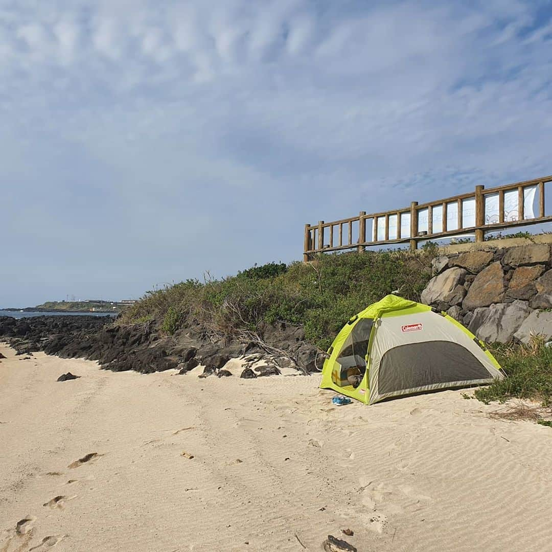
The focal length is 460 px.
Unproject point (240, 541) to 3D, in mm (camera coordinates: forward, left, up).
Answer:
(3604, 275, -2082)

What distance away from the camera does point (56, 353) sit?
1820 centimetres

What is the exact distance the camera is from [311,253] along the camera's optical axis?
2083 cm

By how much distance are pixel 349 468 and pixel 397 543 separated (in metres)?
1.49

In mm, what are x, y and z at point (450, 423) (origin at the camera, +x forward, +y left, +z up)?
(6043, -2293, -1949)

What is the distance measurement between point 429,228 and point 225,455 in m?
11.5

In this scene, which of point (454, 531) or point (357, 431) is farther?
point (357, 431)

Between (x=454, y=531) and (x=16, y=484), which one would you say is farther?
(x=16, y=484)

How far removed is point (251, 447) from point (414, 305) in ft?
13.9

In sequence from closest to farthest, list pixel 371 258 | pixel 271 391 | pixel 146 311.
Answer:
pixel 271 391
pixel 371 258
pixel 146 311

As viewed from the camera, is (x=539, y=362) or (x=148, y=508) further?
(x=539, y=362)

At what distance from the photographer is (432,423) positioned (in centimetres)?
615

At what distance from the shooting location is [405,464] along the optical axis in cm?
497

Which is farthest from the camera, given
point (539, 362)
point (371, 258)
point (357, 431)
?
point (371, 258)

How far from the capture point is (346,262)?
1670cm

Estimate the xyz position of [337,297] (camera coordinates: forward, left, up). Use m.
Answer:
(14.52, -1.93, -0.69)

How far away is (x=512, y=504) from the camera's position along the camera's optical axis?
401 cm

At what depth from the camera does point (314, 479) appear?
15.5 feet

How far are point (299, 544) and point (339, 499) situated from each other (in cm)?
82

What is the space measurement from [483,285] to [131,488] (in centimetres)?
1073

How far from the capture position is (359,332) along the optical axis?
30.0ft

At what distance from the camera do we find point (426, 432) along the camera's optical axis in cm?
581

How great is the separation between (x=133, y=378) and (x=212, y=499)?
8.01 meters
